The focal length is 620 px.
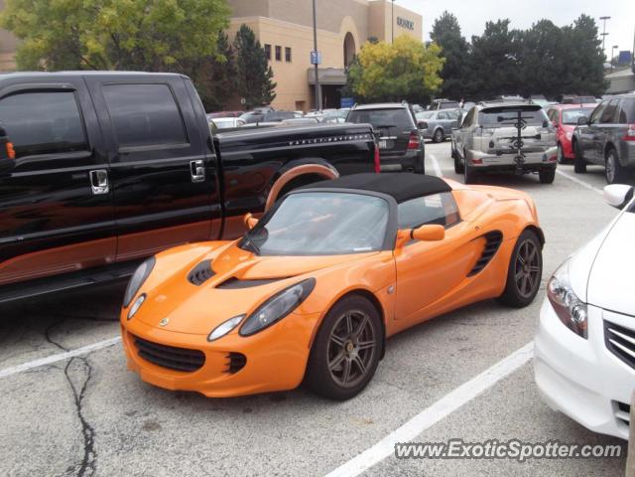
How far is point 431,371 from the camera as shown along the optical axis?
4270 millimetres

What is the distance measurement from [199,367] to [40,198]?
232 cm

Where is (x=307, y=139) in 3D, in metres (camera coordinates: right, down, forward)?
(-0.11, -1.09, 6.88)

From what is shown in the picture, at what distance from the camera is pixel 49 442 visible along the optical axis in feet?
11.6

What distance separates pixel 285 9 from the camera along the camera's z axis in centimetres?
6250

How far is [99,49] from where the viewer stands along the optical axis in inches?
1245

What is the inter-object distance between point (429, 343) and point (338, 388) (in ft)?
4.05

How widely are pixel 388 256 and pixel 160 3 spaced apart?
31.5 meters

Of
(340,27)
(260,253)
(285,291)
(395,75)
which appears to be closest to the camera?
(285,291)

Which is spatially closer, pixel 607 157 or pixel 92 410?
pixel 92 410

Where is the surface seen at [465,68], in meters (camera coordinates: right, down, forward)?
(17.35, -19.91, 73.00)

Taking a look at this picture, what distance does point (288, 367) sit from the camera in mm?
3570

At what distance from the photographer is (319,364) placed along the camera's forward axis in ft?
12.0

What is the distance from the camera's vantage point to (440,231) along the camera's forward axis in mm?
4195

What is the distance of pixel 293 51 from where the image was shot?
213ft

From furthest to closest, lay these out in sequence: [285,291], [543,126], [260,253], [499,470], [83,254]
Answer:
[543,126] > [83,254] > [260,253] > [285,291] > [499,470]

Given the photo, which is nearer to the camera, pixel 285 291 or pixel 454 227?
pixel 285 291

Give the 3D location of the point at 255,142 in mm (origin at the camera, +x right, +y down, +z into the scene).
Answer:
(-640, -988, 6438)

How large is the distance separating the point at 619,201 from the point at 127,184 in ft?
13.1

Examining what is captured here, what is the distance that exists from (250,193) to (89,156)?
1707 millimetres

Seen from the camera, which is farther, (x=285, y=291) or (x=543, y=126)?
(x=543, y=126)

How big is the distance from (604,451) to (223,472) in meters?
1.95

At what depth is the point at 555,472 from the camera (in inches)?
120
